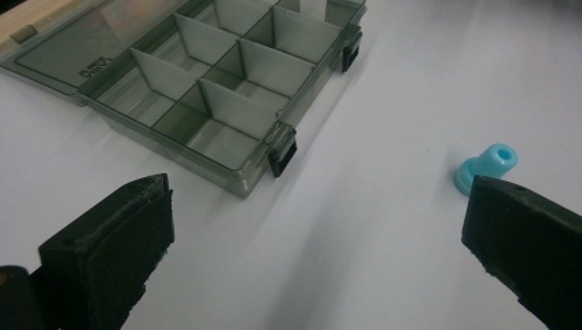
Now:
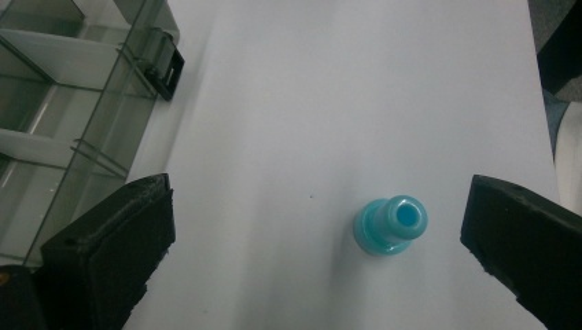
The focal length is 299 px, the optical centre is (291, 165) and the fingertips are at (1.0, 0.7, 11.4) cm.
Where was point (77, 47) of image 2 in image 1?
[315, 25]
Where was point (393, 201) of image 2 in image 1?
[492, 147]
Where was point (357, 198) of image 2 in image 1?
[463, 154]
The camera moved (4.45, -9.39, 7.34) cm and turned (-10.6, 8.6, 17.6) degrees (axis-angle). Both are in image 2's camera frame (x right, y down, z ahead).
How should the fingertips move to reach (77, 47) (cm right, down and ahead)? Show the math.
Match in image 1: (315, 25)
Lens distortion: small
With the camera's turn undone = (315, 25) rotated by (10.6, -8.6, -17.6) degrees = (213, -45)
Disparity in x = 213 - 77 = 136 px
Pixels from centre = 213 - 291 = -78 px
Depth = (focal length * move right - pixels from centre * move ahead) / disparity = (299 * 4.45 - (-78) * 7.34) / 136 = (1330.55 - (-572.52)) / 136 = 1903.07 / 136 = 14.0 cm
Right of the camera = (x - centre x) * depth / focal length = (77 - 291) * 14.0 / 299 = -10.0 cm
Down from the camera = (y - centre y) * depth / focal length = (47 - 165) * 14.0 / 299 = -5.5 cm
From the fingertips = (right, down, depth) - fingertips = (-10.0, -5.5, 14.0) - (1.0, 0.7, 11.4) = (-11.0, -6.2, 2.6) cm
Between the fingers? no
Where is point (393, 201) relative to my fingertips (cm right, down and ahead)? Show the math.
Match in image 1: (492, 147)
Lens distortion: small
With the camera's turn undone = (492, 147) rotated by (10.6, -8.6, -17.6) degrees = (418, 43)
Disparity in y = 43 - 201 = -158 px
Pixels from centre = 43 - 165 = -122 px
Depth = (focal length * move down - pixels from centre * move ahead) / disparity = (299 * (-9.39) - (-122) * 7.34) / (-158) = (-2807.61 - (-895.48)) / (-158) = -1912.13 / (-158) = 12.1 cm
Right of the camera = (x - centre x) * depth / focal length = (393 - 291) * 12.1 / 299 = 4.1 cm
Down from the camera = (y - centre y) * depth / focal length = (201 - 165) * 12.1 / 299 = 1.5 cm
From the fingertips = (right, down, depth) - fingertips = (4.1, 1.5, 12.1) - (1.0, 0.7, 11.4) = (3.1, 0.8, 0.7) cm
Between the fingers? maybe
